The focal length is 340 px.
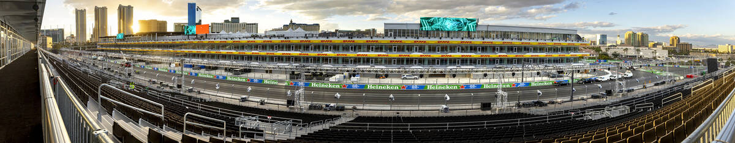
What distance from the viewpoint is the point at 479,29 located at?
176 feet

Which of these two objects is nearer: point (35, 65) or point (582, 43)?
point (35, 65)

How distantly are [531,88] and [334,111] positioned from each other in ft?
87.2

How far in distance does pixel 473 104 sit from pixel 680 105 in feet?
56.7

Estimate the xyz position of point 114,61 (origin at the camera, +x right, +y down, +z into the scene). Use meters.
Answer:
(-60.15, -2.41, 79.94)

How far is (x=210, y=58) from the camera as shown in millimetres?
64375

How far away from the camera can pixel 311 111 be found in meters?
30.3

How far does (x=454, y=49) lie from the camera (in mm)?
48250

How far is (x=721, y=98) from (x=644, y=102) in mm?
21952

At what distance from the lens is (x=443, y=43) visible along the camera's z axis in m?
46.7

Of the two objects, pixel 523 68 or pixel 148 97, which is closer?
pixel 148 97

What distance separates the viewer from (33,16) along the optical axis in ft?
38.0

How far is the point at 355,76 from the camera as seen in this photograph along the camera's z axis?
141ft

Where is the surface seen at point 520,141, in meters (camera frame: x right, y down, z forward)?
(7.79, 3.57, 17.11)

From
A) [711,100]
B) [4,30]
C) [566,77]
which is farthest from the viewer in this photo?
[566,77]

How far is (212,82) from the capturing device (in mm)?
46125

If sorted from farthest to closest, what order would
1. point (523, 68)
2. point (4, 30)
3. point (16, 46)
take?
point (523, 68), point (16, 46), point (4, 30)

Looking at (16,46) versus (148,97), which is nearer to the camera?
(16,46)

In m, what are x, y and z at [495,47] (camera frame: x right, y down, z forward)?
(19.20, -3.62, 50.25)

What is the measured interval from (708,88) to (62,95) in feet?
142

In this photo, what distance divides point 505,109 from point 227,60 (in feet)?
155

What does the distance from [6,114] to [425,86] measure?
35458 mm

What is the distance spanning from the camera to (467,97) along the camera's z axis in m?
37.3
